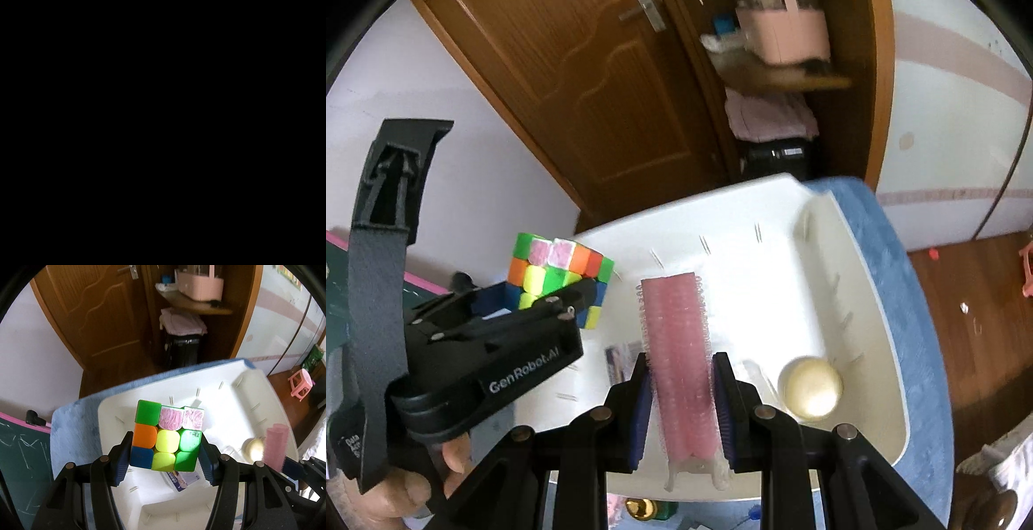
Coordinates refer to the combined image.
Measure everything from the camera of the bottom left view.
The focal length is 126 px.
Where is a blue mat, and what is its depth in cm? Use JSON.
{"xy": [69, 428], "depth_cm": 26.1}
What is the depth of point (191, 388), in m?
0.237
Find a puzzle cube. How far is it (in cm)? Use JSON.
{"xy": [168, 438], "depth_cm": 9.2}
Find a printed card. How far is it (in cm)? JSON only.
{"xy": [183, 479], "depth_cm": 17.2}
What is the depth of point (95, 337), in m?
0.901
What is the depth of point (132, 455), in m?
0.089
